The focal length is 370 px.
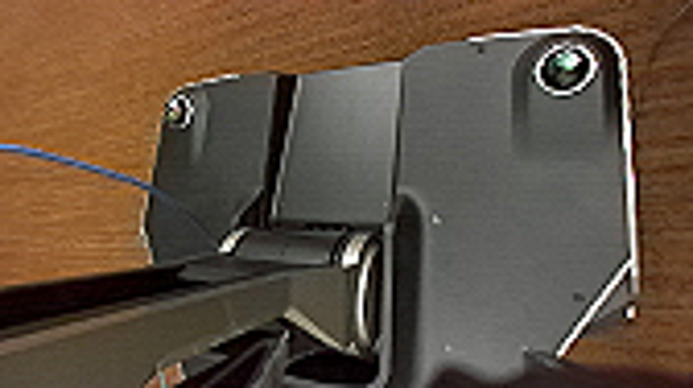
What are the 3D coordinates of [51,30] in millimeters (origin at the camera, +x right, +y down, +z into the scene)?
(-924, -513, 1168)

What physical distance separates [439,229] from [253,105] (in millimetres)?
328

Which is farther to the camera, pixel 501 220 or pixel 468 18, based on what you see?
pixel 468 18

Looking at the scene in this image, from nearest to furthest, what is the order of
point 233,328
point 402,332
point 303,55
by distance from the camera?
point 233,328 → point 402,332 → point 303,55

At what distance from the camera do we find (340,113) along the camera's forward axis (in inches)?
21.25

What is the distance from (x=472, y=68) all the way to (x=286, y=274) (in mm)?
323

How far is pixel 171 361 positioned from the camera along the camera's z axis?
184 mm

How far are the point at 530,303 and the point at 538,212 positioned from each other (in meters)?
0.095

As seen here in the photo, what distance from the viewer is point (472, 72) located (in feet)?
1.422

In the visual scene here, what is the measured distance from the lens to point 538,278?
0.384 metres

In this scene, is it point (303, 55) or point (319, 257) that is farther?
point (303, 55)

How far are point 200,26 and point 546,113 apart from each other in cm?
86.2

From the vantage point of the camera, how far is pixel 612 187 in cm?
36.8

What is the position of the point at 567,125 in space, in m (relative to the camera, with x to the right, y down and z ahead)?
(0.231, -0.071, 0.389)

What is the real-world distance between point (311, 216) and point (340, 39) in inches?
16.90

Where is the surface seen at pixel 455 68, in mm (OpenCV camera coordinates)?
(130, -149, 440)

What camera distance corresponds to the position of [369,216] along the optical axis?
1.562 feet

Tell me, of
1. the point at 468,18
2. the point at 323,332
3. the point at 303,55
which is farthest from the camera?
the point at 303,55

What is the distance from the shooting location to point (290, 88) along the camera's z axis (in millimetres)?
568

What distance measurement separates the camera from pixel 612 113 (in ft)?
1.230

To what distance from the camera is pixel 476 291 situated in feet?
1.333

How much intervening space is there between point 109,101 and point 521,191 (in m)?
1.145

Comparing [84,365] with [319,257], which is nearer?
[84,365]
